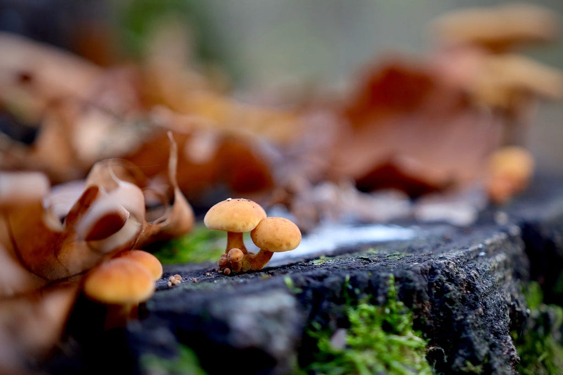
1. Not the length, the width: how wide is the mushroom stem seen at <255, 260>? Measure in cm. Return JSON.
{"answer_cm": 0.6}
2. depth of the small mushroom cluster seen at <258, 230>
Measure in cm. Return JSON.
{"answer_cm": 16.9}
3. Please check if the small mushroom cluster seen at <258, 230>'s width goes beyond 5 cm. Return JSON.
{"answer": false}
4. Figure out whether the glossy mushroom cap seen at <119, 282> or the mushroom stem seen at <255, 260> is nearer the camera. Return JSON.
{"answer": "glossy mushroom cap"}
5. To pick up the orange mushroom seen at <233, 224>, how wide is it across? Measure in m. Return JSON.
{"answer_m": 0.015}
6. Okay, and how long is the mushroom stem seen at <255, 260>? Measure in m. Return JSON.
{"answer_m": 0.014}
